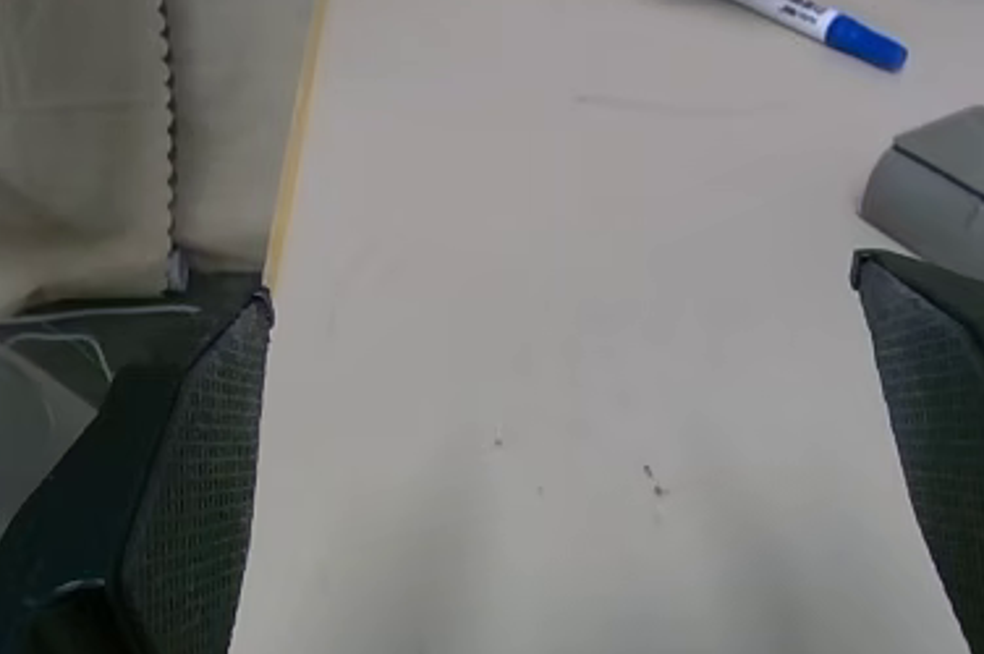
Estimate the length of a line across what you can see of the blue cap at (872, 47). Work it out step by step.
Physical span ≈ 3.3 cm
Endpoints: (829, 26), (904, 64)
Span in pixels = √((904 − 829)² + (64 − 26)²) = 84 px
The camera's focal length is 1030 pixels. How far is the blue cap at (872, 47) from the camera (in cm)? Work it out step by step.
Distance = focal length × physical span ÷ span in pixels = 1030 × 3.3 ÷ 84 = 40.5 cm
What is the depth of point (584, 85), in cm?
37.7
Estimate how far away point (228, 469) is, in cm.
11.1
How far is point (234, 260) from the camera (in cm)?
144.9
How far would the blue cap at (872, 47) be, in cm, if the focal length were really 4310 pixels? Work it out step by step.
Distance = focal length × physical span ÷ span in pixels = 4310 × 3.3 ÷ 84 = 169.3 cm
